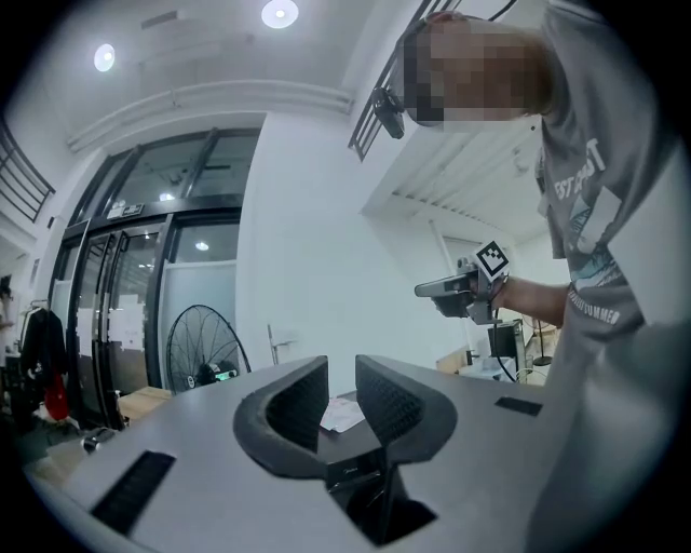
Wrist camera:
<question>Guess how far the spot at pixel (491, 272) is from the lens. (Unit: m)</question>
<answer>0.245 metres</answer>
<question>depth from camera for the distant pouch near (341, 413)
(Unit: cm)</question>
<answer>53.4 centimetres</answer>
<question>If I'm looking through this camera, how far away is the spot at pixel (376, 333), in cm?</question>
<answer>128.4 centimetres</answer>
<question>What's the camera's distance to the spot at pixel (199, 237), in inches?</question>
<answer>54.6 inches</answer>
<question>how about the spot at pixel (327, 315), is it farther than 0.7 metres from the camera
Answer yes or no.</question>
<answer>yes</answer>
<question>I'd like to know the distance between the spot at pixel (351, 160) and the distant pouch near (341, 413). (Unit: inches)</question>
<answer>98.5 inches</answer>
